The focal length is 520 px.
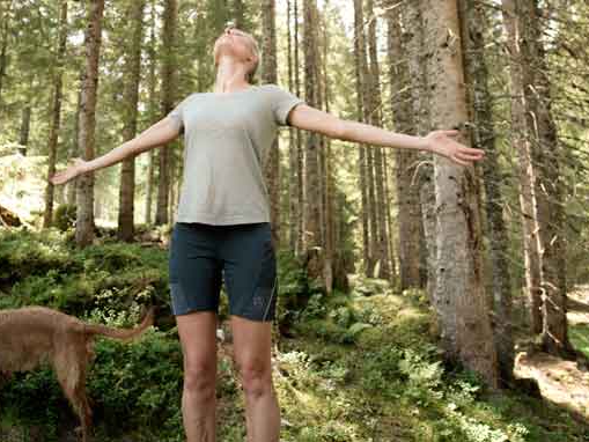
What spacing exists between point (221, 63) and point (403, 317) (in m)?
7.57

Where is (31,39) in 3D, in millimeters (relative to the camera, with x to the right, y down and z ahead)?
(-6817, -4718, 12791)

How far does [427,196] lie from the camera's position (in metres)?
8.33

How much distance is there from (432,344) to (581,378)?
15.6ft

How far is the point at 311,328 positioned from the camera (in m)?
8.79

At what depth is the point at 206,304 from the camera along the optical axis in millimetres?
2685

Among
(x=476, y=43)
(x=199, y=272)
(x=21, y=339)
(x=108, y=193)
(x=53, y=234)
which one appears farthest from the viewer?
(x=108, y=193)

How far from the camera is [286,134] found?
3079 cm

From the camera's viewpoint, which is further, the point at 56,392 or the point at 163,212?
the point at 163,212

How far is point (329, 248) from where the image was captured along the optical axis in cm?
1547

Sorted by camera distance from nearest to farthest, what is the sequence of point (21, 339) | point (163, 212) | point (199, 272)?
1. point (199, 272)
2. point (21, 339)
3. point (163, 212)

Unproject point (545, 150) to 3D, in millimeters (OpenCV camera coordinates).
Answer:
(3012, -850, 6692)

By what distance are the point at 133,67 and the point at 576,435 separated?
1560cm

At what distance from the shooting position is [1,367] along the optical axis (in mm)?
4235

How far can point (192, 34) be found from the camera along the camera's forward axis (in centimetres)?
2282

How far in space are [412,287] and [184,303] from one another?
46.9ft

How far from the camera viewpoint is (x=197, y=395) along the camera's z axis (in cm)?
271

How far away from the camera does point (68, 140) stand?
26.3 meters

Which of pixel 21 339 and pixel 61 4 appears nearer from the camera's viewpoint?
pixel 21 339

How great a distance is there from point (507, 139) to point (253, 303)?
723cm

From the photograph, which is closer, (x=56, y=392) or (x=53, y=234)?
(x=56, y=392)

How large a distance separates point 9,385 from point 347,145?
84.7ft

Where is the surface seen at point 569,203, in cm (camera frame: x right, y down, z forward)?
(448, -30, 912)
